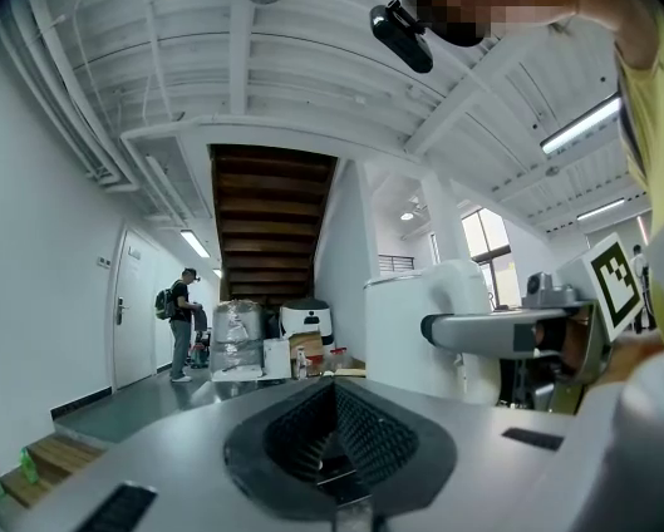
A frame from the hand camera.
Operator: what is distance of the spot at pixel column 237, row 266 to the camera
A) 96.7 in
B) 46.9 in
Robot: A)
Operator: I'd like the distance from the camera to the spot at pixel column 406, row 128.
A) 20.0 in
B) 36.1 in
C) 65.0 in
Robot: C)
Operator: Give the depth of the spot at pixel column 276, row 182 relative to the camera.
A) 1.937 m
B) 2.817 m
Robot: A)
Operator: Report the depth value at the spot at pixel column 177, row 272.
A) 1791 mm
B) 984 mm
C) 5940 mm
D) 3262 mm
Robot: D)
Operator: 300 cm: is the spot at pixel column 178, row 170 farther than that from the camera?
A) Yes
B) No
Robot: B)
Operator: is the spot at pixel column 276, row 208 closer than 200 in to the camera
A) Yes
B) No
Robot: A)
